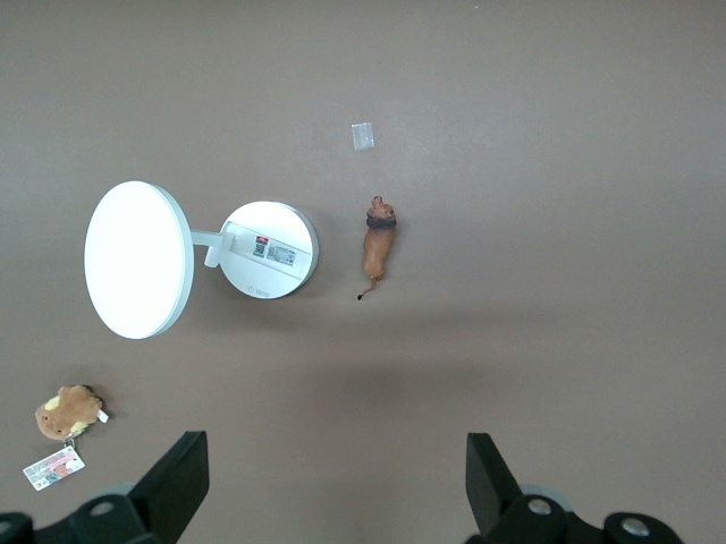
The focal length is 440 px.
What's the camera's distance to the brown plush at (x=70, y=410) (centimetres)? about 57.5 cm
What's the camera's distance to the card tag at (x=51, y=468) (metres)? about 0.616 m
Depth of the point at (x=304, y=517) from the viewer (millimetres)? about 602 mm
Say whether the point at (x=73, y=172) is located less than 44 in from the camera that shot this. yes
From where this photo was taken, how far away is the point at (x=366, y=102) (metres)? about 0.524 m
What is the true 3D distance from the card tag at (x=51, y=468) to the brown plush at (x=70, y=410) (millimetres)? about 117 mm
